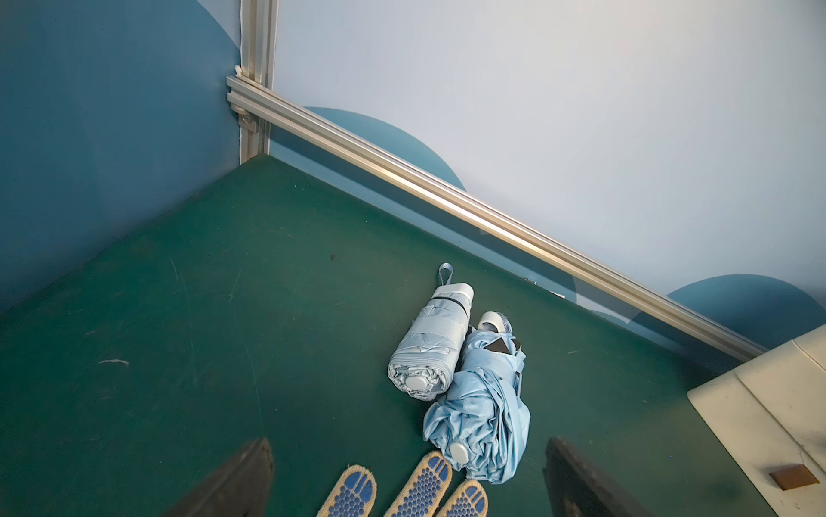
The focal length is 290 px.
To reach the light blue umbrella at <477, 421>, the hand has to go right.
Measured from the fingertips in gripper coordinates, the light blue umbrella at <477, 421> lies 2.3 inches right, 4.7 inches down and 4.1 inches forward.
